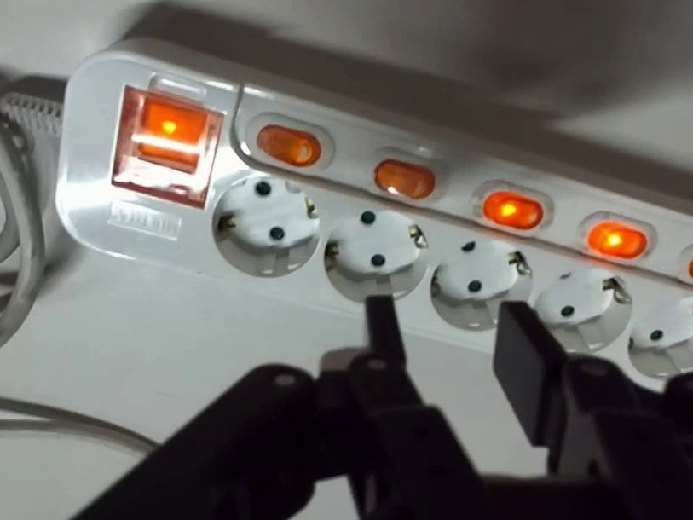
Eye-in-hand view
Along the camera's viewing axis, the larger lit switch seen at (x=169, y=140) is 214 mm out.
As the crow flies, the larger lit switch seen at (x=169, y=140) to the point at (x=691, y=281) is 204 mm.
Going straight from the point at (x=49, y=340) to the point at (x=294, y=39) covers 179 mm.
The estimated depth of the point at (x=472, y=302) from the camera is 255 mm.
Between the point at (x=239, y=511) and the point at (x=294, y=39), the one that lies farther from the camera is the point at (x=294, y=39).
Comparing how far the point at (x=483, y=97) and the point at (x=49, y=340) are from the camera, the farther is the point at (x=49, y=340).
